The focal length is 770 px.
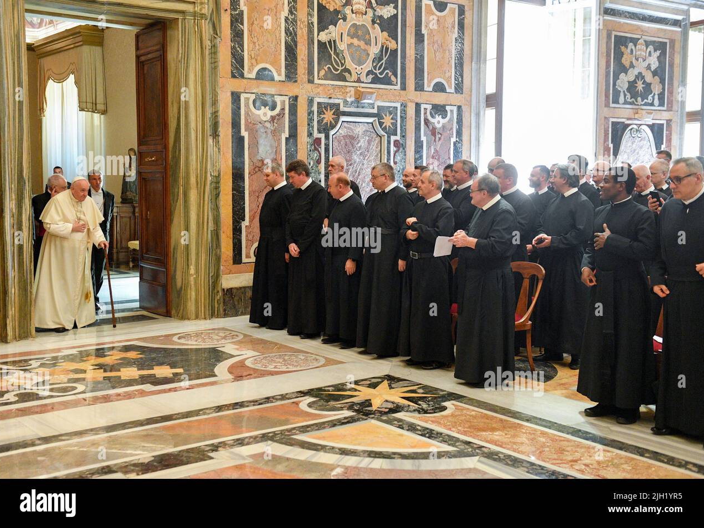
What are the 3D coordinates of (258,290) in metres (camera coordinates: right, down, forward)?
(-1.04, 0.30, 8.52)

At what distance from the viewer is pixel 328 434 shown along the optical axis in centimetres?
473

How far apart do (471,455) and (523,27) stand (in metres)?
8.70

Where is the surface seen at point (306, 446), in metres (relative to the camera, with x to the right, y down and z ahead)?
(-0.27, 1.07, 4.50)

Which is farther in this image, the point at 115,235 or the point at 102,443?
the point at 115,235

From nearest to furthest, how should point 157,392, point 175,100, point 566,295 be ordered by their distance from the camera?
point 157,392, point 566,295, point 175,100

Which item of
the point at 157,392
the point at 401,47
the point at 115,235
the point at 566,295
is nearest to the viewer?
the point at 157,392

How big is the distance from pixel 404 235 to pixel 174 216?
3335 millimetres

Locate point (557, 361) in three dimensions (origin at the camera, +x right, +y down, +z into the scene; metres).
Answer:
(1.90, 0.90, 7.08)

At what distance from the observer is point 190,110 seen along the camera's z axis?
8.74m

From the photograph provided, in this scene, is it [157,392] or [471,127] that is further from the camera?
[471,127]

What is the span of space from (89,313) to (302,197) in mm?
2694

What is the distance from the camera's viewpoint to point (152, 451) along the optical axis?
14.4 ft

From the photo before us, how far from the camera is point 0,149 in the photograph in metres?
7.54

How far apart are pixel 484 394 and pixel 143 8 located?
5.62 m

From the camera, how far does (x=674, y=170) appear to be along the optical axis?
15.4 ft

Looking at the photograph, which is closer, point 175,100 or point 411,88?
point 175,100

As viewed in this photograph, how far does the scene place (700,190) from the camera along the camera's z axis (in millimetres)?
4670

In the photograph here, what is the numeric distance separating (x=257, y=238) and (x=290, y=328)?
160 cm

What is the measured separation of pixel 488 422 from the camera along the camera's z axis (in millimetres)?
5009

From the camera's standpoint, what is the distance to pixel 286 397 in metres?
5.60

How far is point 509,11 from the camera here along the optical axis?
11.3m
